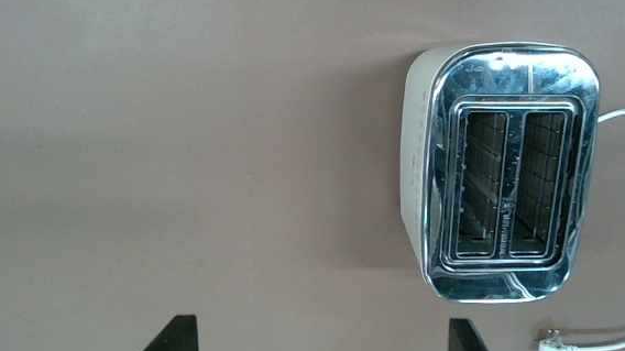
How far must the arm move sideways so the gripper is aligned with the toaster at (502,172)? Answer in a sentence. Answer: The TCP must translate sideways to align with the toaster at (502,172), by 146 mm right.
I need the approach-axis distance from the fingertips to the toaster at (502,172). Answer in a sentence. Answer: Projected onto the approach axis, the distance from the fingertips to the toaster at (502,172) comes to 224 mm.
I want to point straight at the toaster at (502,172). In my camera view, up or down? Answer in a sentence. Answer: Aiming the end effector at the toaster at (502,172) requires, in the camera image, a move up.
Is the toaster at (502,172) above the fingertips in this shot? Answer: Yes.
